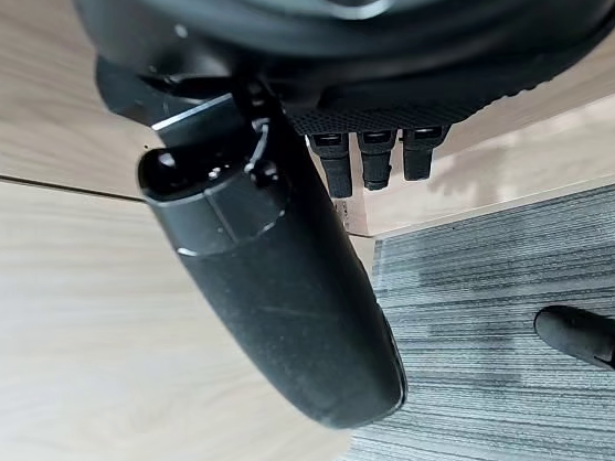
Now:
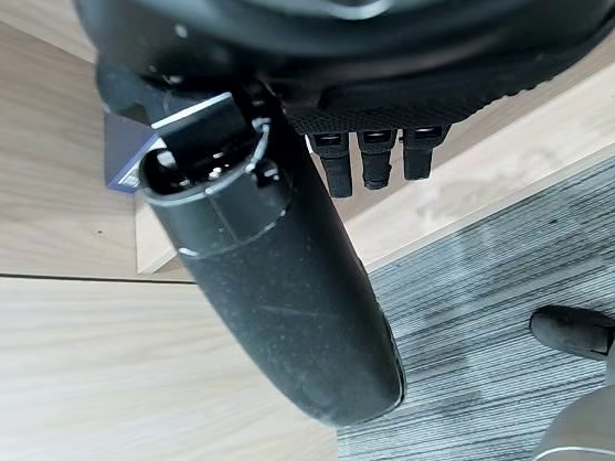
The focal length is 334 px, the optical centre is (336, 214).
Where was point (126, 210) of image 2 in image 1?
hidden
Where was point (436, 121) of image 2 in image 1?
on the gripper
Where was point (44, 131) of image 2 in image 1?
hidden
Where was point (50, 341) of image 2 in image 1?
[92, 264]
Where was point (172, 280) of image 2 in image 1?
hidden
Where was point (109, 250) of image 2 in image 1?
hidden
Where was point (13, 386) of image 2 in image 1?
[52, 309]
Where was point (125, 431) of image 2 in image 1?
[165, 362]
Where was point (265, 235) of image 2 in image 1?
on the gripper
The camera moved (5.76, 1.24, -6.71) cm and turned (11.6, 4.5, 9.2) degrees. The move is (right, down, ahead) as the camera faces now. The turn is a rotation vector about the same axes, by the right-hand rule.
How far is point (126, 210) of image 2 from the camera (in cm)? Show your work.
Same point in image 1: hidden, so can't triangulate
Estimated depth ≈ 43.8 cm
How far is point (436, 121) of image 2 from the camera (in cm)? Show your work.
Same point in image 1: it moves with the camera, so can't triangulate
Estimated depth ≈ 7.5 cm
